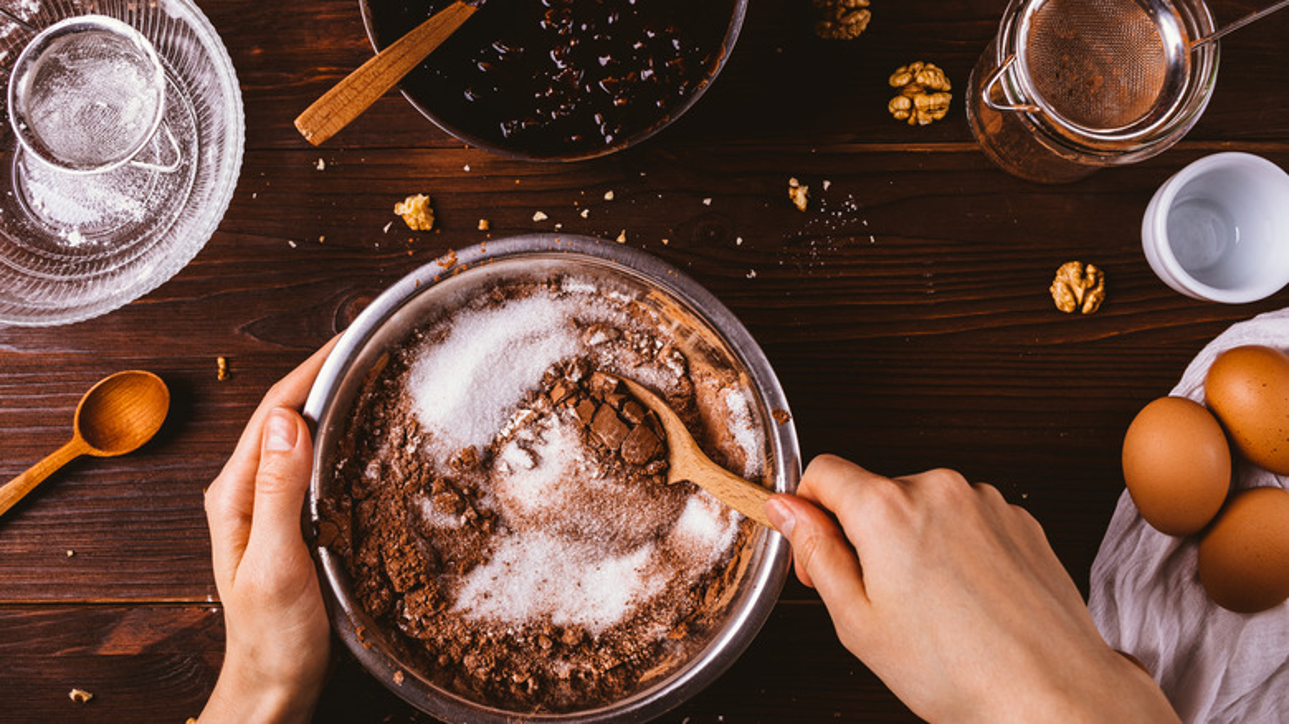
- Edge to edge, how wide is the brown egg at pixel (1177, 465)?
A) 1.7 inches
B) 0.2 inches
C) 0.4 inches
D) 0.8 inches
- A)
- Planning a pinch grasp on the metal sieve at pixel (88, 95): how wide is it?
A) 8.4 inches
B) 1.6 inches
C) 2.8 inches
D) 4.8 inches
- C)
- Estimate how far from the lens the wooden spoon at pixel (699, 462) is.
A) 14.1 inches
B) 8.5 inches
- A)
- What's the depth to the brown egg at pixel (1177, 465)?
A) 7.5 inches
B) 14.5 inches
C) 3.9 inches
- B)
